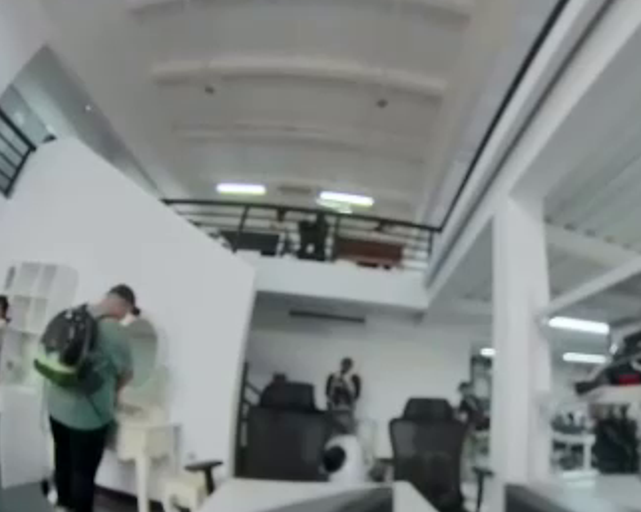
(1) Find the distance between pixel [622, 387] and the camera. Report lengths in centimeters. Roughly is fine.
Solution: ~53 centimeters
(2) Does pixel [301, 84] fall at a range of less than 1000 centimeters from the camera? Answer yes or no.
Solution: yes
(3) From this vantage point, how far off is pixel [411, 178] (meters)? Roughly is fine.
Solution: ~6.76 meters
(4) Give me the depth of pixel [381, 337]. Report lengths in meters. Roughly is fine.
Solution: ~4.64 meters
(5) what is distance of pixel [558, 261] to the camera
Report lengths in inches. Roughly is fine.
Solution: ~91 inches
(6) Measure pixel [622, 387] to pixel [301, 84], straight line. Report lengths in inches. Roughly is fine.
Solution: ~239 inches
